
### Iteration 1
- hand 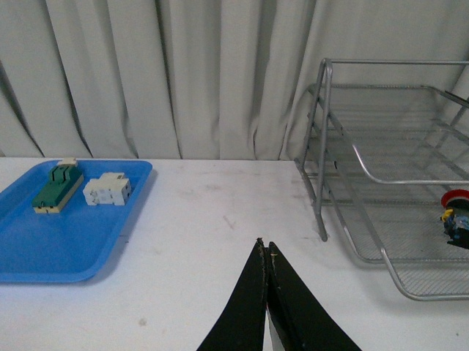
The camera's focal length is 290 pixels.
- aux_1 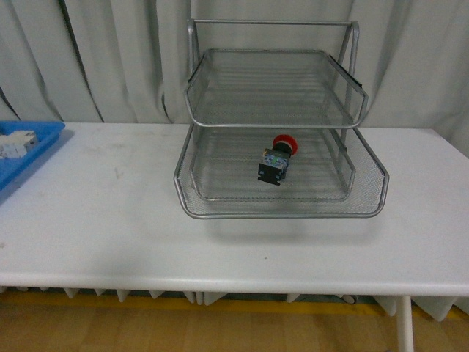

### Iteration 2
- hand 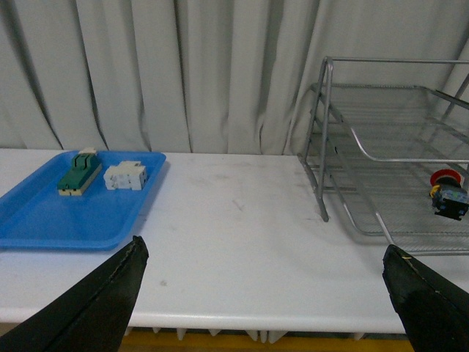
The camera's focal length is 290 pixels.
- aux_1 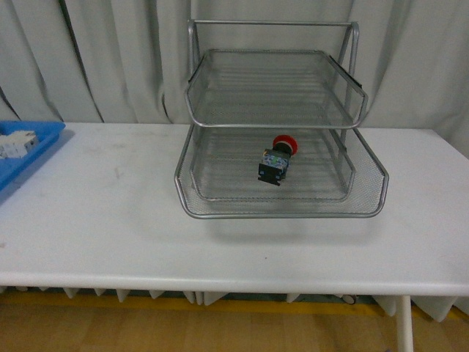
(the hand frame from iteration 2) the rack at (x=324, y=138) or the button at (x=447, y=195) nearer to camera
Looks like the button.

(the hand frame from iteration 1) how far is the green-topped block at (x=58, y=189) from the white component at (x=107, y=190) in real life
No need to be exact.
Around 10 centimetres.

